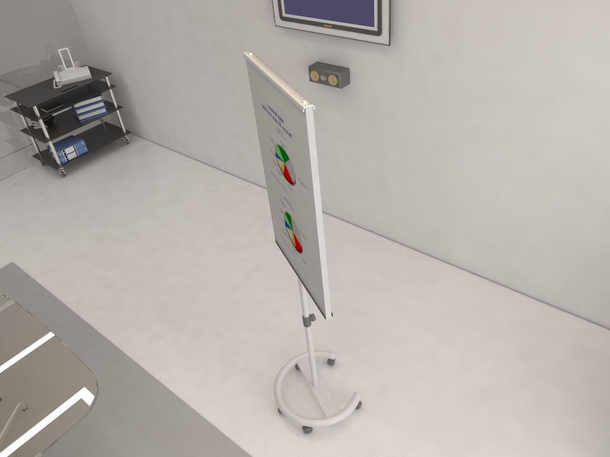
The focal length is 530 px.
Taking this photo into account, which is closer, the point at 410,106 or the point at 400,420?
the point at 400,420

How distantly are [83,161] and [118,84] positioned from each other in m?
0.98

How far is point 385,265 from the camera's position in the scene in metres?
4.21

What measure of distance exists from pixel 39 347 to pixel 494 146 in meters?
2.94

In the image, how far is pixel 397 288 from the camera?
3995 mm

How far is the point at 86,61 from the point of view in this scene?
619cm

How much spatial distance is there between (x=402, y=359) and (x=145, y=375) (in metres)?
1.72

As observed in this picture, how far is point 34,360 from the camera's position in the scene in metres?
2.81

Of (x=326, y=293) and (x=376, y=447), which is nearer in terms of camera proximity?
(x=326, y=293)

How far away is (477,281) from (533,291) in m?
0.39

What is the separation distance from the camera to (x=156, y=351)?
12.2ft

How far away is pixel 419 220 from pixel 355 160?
698 millimetres

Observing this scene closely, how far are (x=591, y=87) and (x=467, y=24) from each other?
0.76m

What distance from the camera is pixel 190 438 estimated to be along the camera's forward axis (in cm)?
316

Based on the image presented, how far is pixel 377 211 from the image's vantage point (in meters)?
4.39

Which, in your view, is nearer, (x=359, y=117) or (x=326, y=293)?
(x=326, y=293)

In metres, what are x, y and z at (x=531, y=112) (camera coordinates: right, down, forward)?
(1.32, -0.68, 3.09)

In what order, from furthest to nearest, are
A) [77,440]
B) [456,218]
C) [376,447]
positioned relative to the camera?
[456,218] → [77,440] → [376,447]

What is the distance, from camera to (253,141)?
500 centimetres

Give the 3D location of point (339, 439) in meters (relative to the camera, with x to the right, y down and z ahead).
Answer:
(0.20, 1.23, 3.07)

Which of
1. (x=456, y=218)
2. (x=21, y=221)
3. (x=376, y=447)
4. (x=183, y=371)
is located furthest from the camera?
(x=21, y=221)

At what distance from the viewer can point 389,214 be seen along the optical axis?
14.1ft

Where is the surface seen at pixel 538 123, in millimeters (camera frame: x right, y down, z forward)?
(1369, -616, 3094)
